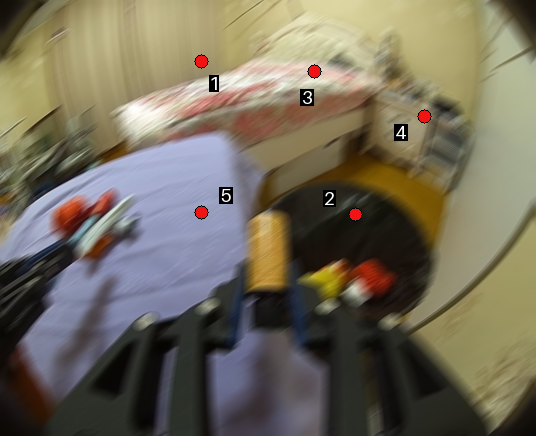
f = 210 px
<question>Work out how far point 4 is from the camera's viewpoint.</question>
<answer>About 1.08 m</answer>
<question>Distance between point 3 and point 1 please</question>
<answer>About 1.98 m</answer>
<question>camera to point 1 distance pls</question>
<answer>About 2.34 m</answer>
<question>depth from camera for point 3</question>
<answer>About 1.44 m</answer>
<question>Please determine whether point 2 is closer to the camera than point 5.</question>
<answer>No</answer>
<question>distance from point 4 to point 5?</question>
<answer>About 1.68 m</answer>
